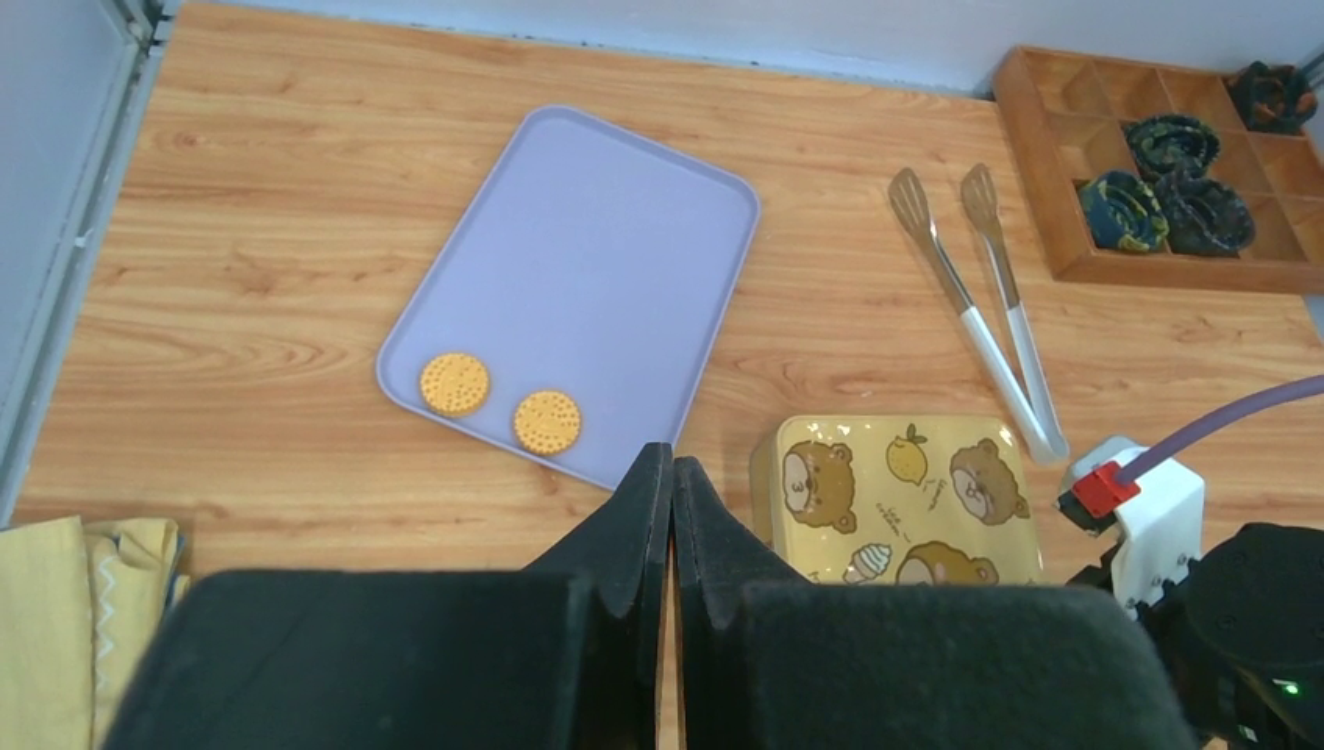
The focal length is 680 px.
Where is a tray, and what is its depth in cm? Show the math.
Location: (601, 250)
Opposite edges: (447, 241), (711, 350)
Size in pixels = √((711 − 447)² + (350 − 241)²) = 286 px
Physical size ≈ 22.5 cm
Distance = focal length × physical size / size in pixels = 680 × 22.5 / 286 = 53.5 cm
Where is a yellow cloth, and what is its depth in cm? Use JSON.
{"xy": [71, 625], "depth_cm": 35.1}
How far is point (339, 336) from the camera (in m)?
0.486
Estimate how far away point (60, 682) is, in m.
0.346
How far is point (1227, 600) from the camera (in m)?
0.243
